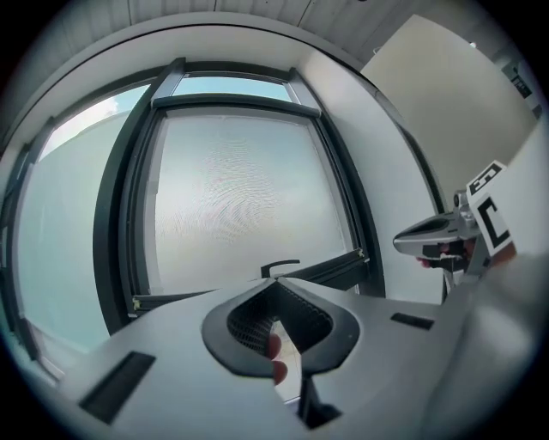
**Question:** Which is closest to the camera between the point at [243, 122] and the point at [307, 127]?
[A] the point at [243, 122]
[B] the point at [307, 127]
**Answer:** [A]

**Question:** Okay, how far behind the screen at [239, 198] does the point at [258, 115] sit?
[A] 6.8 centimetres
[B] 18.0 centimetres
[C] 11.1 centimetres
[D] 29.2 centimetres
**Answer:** [C]

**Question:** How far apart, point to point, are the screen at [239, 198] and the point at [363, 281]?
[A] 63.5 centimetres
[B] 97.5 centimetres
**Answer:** [A]

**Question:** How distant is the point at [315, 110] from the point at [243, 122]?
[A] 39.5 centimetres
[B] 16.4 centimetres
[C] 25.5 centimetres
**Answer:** [A]

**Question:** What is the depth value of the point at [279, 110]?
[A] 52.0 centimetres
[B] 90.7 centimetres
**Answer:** [A]

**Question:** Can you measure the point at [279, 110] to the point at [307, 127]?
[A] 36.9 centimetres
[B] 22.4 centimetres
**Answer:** [B]

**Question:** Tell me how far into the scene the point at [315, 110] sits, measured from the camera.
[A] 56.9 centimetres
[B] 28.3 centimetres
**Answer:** [A]

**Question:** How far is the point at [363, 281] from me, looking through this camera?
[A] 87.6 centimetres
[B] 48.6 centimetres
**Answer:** [B]

